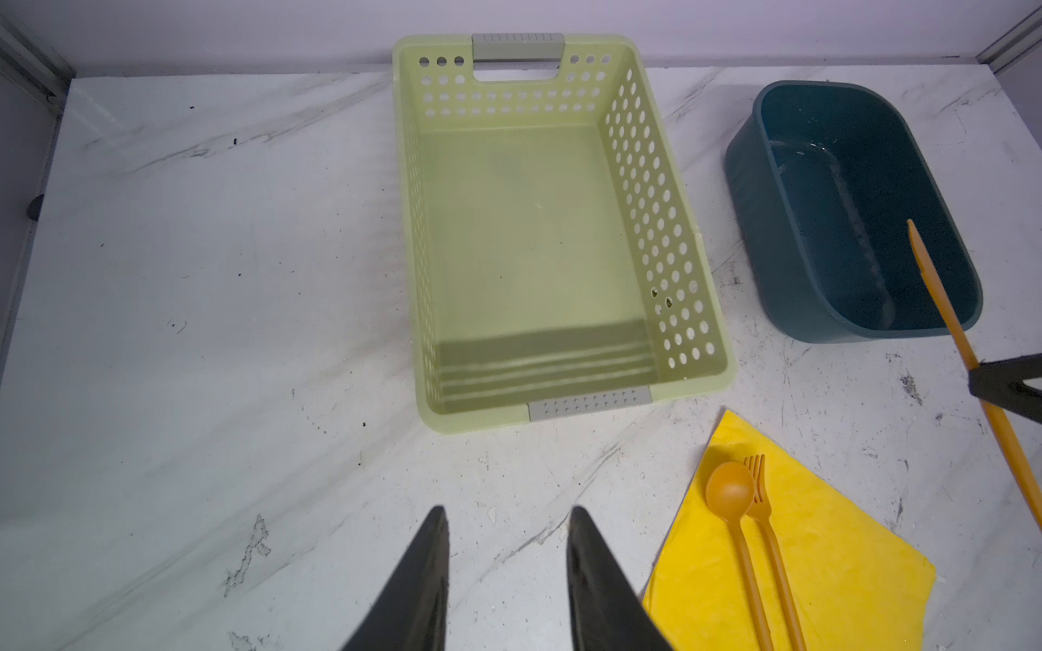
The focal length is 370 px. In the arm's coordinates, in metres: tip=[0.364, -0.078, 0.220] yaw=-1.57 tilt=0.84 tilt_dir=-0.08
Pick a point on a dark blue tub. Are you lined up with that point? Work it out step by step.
Dark blue tub: at (749, 186)
Where the gripper would land if it went straight down: (485, 493)
Offset right in the image: about 0.248 m
Offset up in the image: about 0.252 m
Image right, in the arm's axes = (cos(yaw), sin(yaw)) = (cos(-1.57), sin(-1.57)) = (0.001, -1.000)
Image up, in the arm's axes = (-sin(yaw), cos(yaw)) = (1.000, 0.001)
Move = offset right * image right + offset up * image up = 0.248 * (0.001, -1.000) + 0.252 * (1.000, 0.001) = (0.252, -0.248) m
Goal = tip + move = (0.364, -0.078) + (0.252, -0.248) = (0.616, -0.326) m
Distance to move = sqrt(0.252^2 + (-0.248)^2) = 0.354 m
Lined up (within 0.02 m)? 0.354 >= 0.02, so no
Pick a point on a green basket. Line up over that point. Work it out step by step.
Green basket: at (649, 197)
Where the gripper would land if it went straight down: (485, 493)
Offset right in the image: about 0.136 m
Offset up in the image: about 0.221 m
Image right, in the arm's axes = (cos(yaw), sin(yaw)) = (cos(-1.57), sin(-1.57)) = (0.001, -1.000)
Image up, in the arm's axes = (-sin(yaw), cos(yaw)) = (1.000, 0.001)
Move = offset right * image right + offset up * image up = 0.136 * (0.001, -1.000) + 0.221 * (1.000, 0.001) = (0.221, -0.136) m
Goal = tip + move = (0.364, -0.078) + (0.221, -0.136) = (0.585, -0.214) m
Distance to move = sqrt(0.221^2 + (-0.136)^2) = 0.259 m
Lined up before moving (within 0.02 m)? 0.259 >= 0.02, so no
